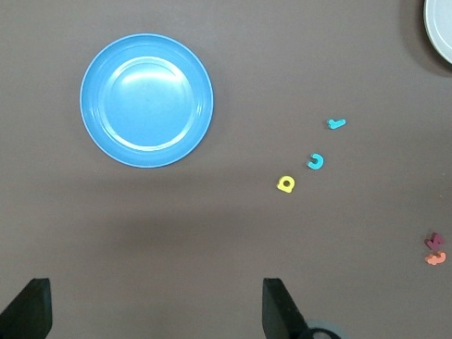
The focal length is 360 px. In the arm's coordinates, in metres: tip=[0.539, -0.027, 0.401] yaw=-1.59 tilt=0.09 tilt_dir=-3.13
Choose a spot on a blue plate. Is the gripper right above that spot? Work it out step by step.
Blue plate: at (145, 95)
Spot straight below the gripper: (173, 144)
Offset right in the picture ≈ -0.040 m
Offset up in the picture ≈ 0.076 m
Picture right, in the arm's axes = (cos(yaw), sin(yaw)) = (cos(-1.59), sin(-1.59)) = (-0.019, -1.000)
Picture up, in the arm's axes = (-sin(yaw), cos(yaw)) = (1.000, -0.019)
Move = offset right * picture right + offset up * picture up = -0.040 * (-0.019, -1.000) + 0.076 * (1.000, -0.019) = (0.077, 0.039) m
New position = tip + move = (0.539, -0.027) + (0.077, 0.039) = (0.616, 0.012) m
Distance to move = sqrt(0.077^2 + 0.039^2) = 0.086 m
Lined up (within 0.02 m)? 0.086 >= 0.02, so no
